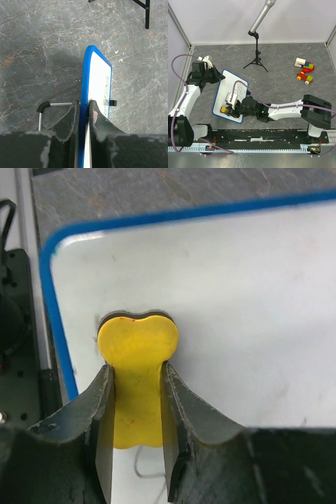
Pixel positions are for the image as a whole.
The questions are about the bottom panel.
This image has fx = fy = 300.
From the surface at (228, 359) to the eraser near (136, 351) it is 0.053 metres.
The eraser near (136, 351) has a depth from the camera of 0.142 metres.
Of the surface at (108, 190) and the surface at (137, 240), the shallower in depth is the surface at (137, 240).
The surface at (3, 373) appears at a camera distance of 0.264 metres.
